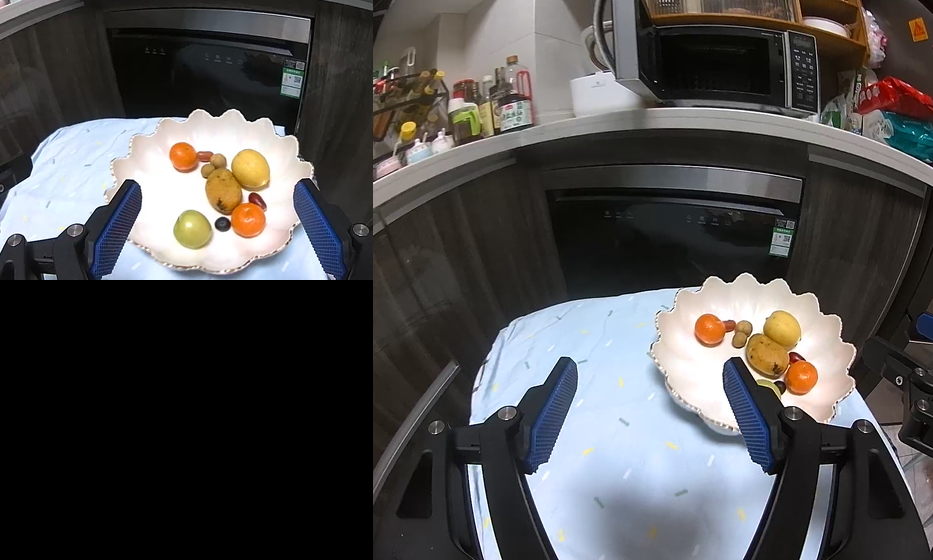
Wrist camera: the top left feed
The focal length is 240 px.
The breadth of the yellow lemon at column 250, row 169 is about 52 millimeters.
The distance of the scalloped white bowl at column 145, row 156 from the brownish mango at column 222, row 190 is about 145 millimeters.
